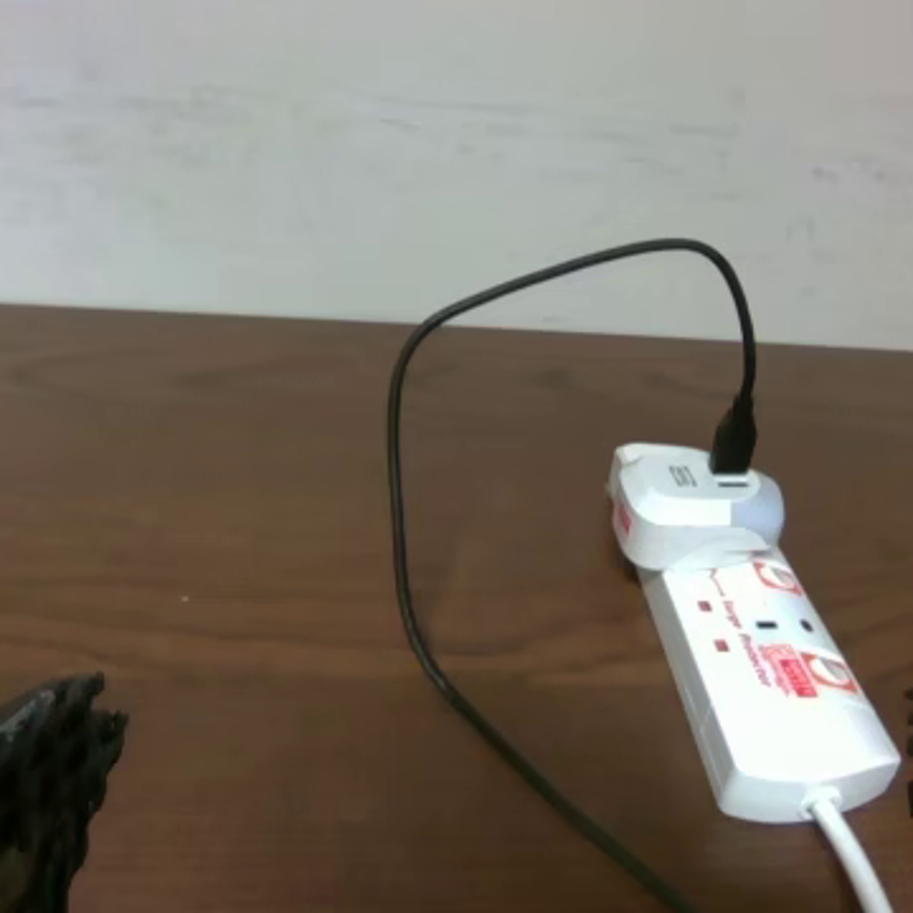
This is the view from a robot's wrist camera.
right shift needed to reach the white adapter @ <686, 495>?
yep

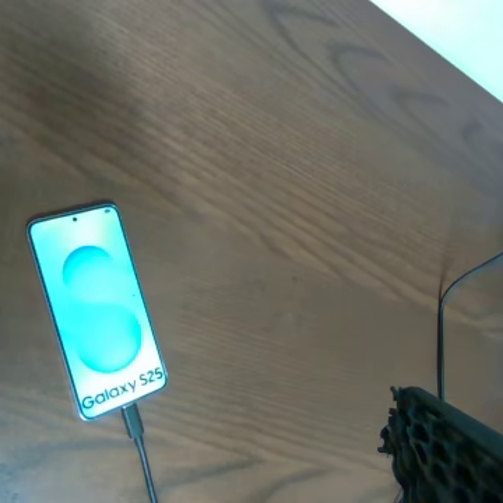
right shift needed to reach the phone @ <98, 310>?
nope

